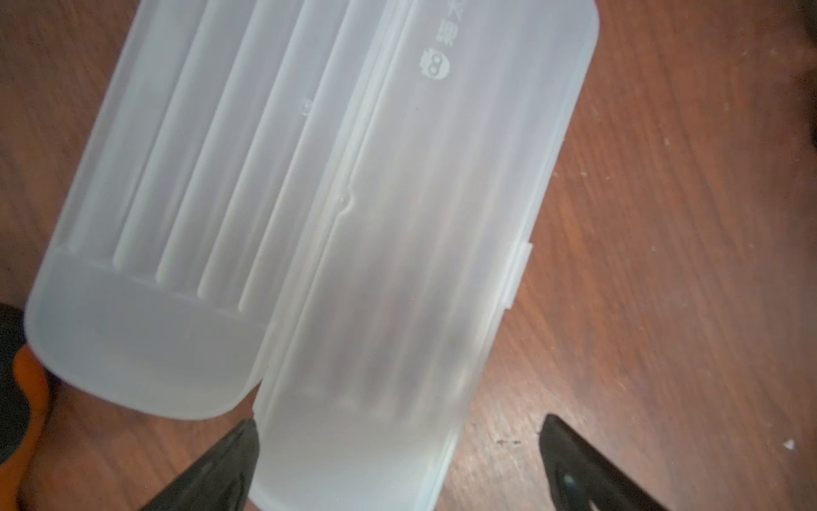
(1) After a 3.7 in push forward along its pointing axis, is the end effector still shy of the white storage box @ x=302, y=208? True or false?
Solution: False
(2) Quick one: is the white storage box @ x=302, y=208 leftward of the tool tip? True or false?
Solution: True
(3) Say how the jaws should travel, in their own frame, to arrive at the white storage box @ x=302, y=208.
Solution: 1.5 in to the left, 2.2 in up, 1.9 in forward
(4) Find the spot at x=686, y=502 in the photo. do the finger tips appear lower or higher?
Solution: Higher
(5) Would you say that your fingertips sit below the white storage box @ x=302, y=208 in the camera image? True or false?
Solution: True
